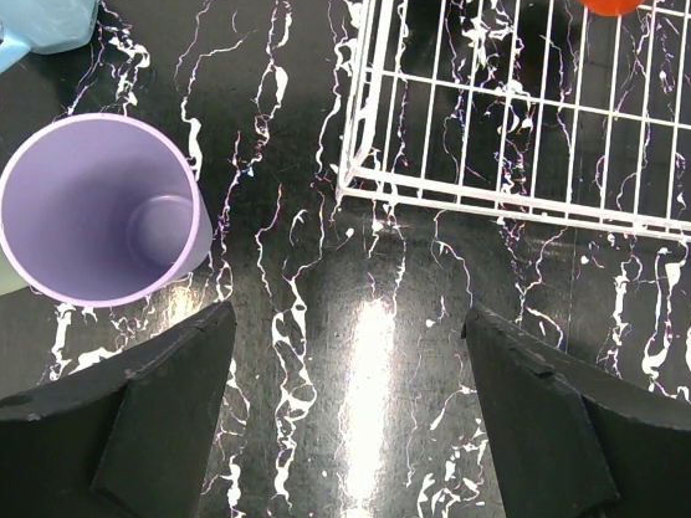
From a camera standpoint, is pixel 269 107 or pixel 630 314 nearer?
pixel 269 107

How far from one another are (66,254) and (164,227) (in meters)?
0.095

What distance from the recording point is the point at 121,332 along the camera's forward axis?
1.110 feet

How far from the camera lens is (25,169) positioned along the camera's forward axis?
0.726 feet

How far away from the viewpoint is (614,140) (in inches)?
15.23

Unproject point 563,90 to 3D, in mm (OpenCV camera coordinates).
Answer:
(177, -137, 384)

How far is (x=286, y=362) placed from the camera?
350 mm

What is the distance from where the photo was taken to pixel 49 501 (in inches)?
2.47

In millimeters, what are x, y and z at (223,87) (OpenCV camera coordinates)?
(-89, -125, 353)

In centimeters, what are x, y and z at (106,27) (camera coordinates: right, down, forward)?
(-17.1, -16.5, 34.6)

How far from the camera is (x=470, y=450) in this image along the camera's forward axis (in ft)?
1.190

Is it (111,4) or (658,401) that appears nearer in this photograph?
(658,401)

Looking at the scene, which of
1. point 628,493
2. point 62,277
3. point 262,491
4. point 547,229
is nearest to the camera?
point 628,493

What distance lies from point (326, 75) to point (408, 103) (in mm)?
66

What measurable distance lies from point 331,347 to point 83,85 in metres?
0.255

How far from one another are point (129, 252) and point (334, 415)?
185mm

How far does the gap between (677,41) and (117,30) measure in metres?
0.449

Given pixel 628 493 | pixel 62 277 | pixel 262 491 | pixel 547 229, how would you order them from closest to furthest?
1. pixel 628 493
2. pixel 62 277
3. pixel 262 491
4. pixel 547 229

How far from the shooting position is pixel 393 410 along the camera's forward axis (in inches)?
14.07

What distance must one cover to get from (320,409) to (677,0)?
449 mm

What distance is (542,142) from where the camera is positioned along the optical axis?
38.0 cm

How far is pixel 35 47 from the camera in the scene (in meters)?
0.316

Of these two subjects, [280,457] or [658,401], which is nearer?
[658,401]
